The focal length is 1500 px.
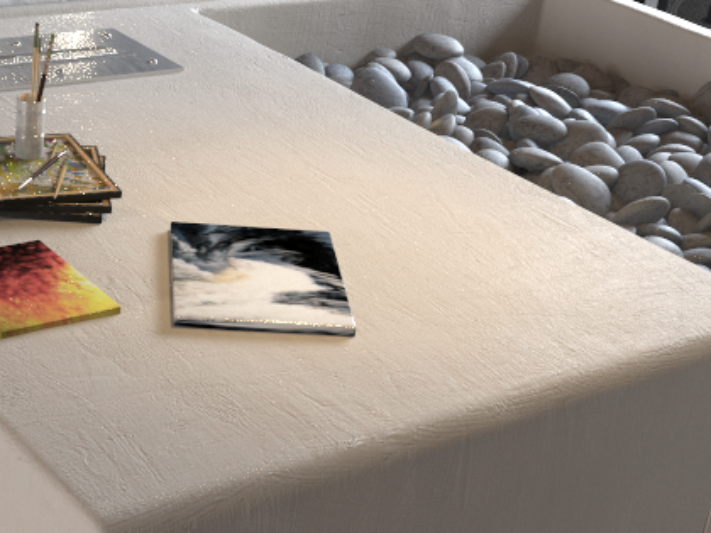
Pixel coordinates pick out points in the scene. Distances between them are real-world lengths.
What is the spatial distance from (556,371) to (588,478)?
7.1 inches

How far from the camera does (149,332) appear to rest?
2.09 m

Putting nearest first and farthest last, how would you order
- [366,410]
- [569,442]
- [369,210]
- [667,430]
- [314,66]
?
[366,410]
[569,442]
[667,430]
[369,210]
[314,66]

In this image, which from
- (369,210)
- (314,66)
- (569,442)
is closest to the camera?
(569,442)

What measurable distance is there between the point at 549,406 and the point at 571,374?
7 cm

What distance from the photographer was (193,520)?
1.73m

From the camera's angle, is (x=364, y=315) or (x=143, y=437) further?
(x=364, y=315)

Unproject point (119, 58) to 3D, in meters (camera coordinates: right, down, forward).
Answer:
(-0.50, -0.45, 3.19)

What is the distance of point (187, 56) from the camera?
3281 mm

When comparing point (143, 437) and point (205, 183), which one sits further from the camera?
point (205, 183)

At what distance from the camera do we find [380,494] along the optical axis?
1.91 metres

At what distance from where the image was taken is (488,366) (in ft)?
6.97

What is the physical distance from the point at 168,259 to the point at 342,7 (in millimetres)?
1779

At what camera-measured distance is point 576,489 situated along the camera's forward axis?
7.19 ft

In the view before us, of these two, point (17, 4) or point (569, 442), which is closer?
point (569, 442)

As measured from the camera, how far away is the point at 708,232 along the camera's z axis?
125 inches

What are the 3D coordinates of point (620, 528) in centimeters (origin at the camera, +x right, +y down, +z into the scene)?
(40, 40, 231)

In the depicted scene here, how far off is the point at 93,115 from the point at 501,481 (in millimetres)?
1216

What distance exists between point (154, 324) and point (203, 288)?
12 centimetres

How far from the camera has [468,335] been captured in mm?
2205

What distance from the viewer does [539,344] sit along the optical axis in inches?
86.9

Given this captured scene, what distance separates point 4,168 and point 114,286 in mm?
406

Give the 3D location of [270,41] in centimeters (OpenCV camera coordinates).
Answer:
(-22, -58, 384)
